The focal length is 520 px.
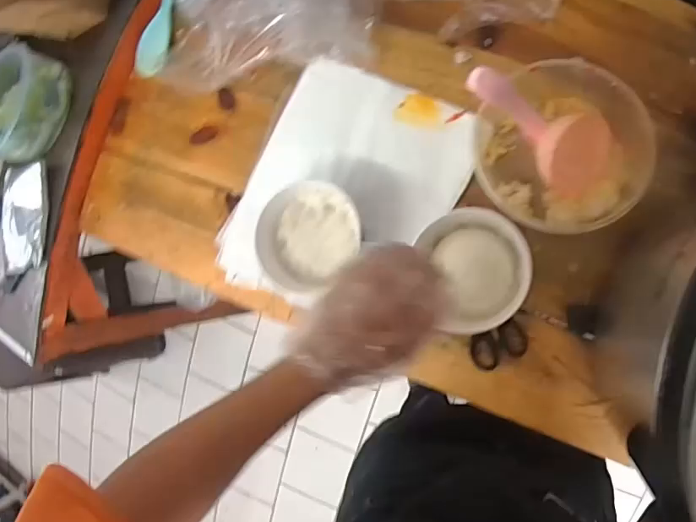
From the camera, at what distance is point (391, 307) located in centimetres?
41.5

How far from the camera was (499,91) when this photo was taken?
0.46 meters

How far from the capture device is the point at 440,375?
1.923ft

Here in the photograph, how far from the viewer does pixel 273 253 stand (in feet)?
2.03

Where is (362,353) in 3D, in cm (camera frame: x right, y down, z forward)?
(1.1, 7.3, 41.4)

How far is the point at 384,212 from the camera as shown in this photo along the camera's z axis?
0.62m

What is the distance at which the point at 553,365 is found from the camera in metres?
0.56

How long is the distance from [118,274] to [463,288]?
122.7 cm

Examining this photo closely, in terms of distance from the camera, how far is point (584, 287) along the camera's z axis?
0.55 m

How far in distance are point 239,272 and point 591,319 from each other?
17.06 inches

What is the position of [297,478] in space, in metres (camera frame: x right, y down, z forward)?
(-0.166, 0.596, 1.380)

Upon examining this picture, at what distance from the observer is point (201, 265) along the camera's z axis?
2.246 feet

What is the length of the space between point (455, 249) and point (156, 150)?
46.6 centimetres

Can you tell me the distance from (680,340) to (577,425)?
0.33 metres

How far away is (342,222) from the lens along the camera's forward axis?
605 millimetres

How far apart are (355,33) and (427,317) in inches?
14.89

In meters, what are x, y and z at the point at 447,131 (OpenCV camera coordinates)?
(0.109, -0.155, 0.598)
